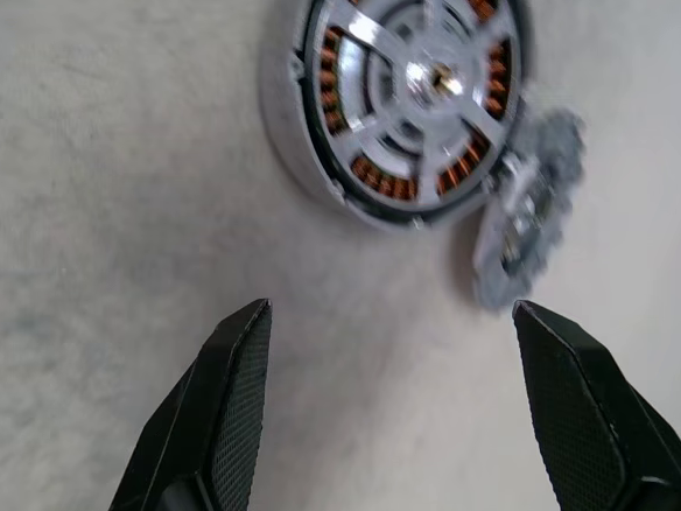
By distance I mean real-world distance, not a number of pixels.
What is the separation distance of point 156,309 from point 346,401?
3.41 inches

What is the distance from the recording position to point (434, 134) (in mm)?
147

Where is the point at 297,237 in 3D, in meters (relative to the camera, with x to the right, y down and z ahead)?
(-0.014, -0.006, 0.154)

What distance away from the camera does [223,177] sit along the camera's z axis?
5.34 inches

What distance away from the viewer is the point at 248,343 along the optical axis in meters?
0.085

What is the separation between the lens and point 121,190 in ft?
0.401

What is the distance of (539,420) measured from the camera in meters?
0.091

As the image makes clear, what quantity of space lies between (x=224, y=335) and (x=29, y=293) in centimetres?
6.4

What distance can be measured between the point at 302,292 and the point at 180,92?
0.074 metres

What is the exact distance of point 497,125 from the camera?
6.24 inches

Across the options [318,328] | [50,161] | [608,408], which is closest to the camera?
[608,408]

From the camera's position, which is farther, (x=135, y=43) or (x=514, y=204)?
(x=514, y=204)

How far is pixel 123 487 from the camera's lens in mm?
61

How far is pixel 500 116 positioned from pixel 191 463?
0.485ft

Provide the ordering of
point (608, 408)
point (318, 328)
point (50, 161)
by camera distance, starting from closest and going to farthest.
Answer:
point (608, 408), point (50, 161), point (318, 328)

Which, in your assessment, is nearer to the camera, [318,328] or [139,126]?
[139,126]

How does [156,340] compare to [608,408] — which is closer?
[608,408]

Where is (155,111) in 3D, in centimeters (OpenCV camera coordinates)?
(-5.0, -3.9, 12.2)

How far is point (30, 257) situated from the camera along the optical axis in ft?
0.370

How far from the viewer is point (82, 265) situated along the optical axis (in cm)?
12.0

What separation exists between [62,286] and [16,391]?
0.029 meters

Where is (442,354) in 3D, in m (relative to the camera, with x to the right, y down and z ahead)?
(0.047, 0.045, 0.209)

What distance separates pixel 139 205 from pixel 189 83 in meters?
0.036
